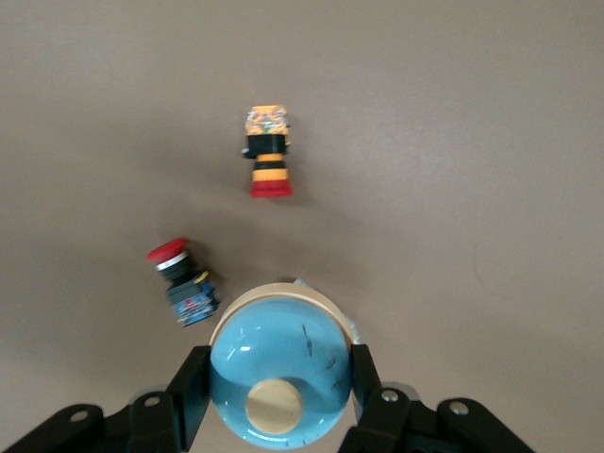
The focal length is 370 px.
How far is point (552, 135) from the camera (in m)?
0.316
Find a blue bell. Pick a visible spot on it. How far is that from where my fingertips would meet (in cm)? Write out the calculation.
Where the fingertips would meet: pixel (279, 361), depth ≈ 16.4 cm
Blue bell: pixel (278, 377), depth ≈ 12.5 cm
Forward = object depth - fingertip depth = 12.5 - 16.4 = -3.9 cm
Right of the fingertips ≈ 0.2 cm
Down from the fingertips ≈ -0.8 cm
Total distance = √(forward² + right² + down²) = √((-3.9)² + 0.2² + (-0.8)²) = 4.0 cm
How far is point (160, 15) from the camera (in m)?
0.318
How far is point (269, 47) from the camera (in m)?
0.318
